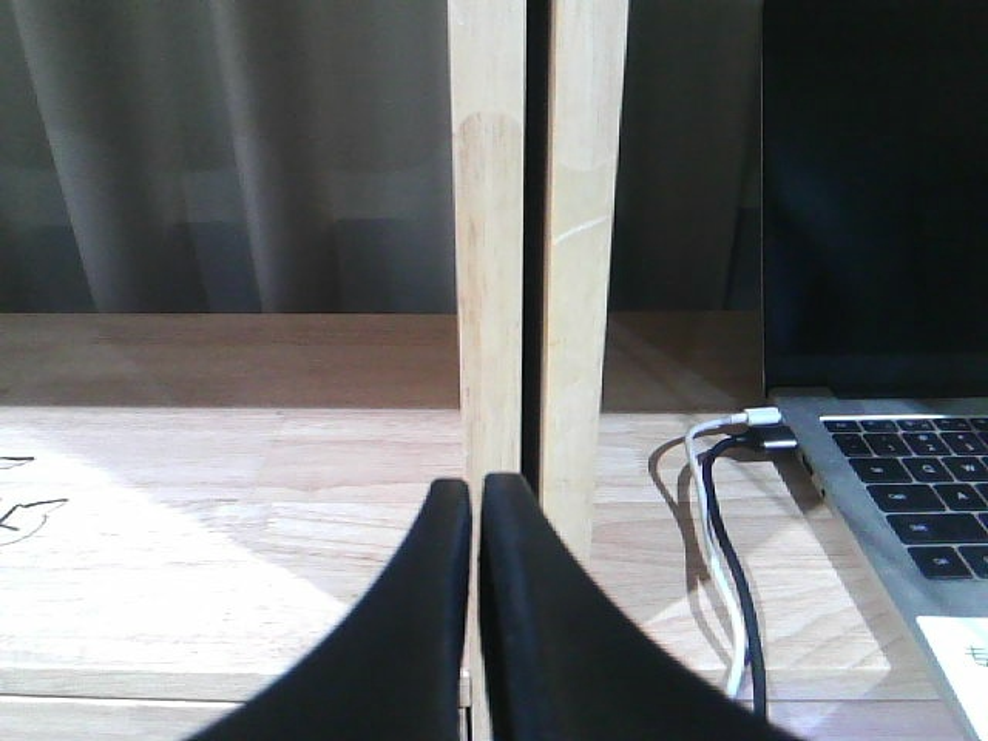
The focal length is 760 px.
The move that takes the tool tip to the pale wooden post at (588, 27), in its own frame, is 3 centimetres right, 7 centimetres up and 9 centimetres forward.
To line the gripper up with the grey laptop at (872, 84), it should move 21 centimetres right and 5 centimetres up.
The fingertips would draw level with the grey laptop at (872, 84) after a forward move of 32 centimetres.
